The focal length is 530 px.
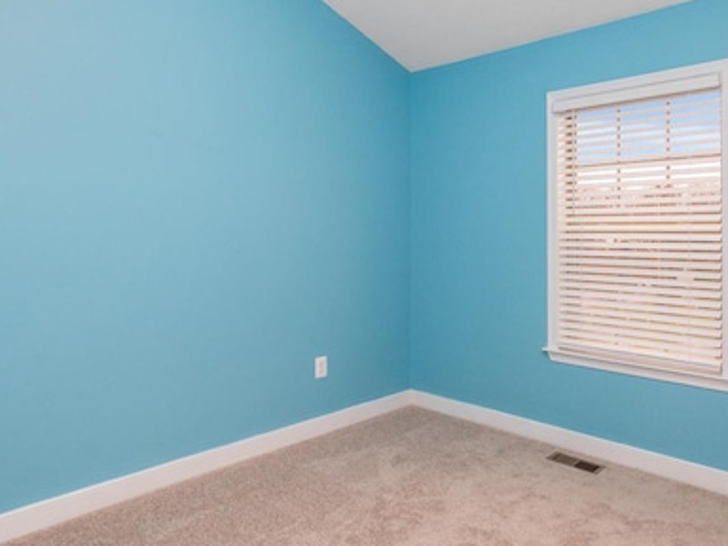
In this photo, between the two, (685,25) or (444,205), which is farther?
(444,205)

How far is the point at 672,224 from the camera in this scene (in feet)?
8.41

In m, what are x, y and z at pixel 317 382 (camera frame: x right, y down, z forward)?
(-0.27, 0.65, 3.29)

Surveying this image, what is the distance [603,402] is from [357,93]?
7.79 feet

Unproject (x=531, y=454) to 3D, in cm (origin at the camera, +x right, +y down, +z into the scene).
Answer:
(93, 99, 294)

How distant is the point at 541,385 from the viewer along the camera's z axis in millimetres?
3127

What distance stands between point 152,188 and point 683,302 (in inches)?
104

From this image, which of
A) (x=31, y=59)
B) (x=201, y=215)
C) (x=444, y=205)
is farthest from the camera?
(x=444, y=205)

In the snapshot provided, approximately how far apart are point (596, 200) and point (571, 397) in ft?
3.68

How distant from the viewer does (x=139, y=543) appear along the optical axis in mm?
2158

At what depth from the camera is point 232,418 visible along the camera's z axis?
2.89 metres

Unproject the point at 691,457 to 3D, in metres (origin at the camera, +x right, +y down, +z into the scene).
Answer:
(1.59, 0.89, 2.55)

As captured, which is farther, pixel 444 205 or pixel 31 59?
pixel 444 205

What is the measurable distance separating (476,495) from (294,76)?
2.43 meters

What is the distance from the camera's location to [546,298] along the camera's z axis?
10.1 ft

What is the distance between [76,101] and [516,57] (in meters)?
2.40

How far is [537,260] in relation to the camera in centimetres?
311

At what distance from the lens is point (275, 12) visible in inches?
116

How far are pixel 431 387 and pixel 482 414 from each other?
17.5 inches

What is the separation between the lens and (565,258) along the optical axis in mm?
2994

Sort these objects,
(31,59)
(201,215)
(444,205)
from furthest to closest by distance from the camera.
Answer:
(444,205), (201,215), (31,59)

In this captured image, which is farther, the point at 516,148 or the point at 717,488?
the point at 516,148

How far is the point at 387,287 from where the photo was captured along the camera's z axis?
3694 mm
